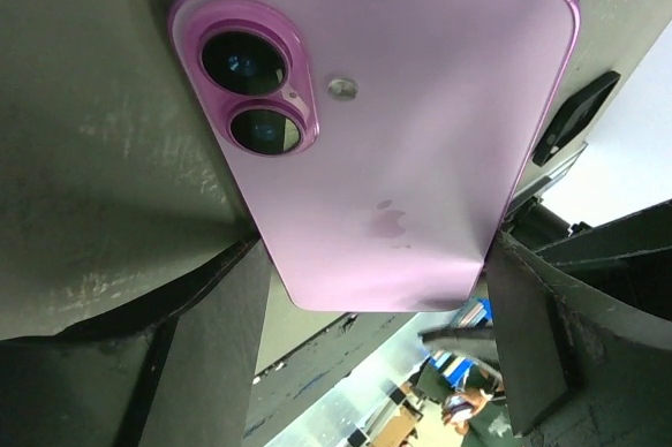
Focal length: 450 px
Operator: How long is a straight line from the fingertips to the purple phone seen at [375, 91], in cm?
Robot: 7.2 cm
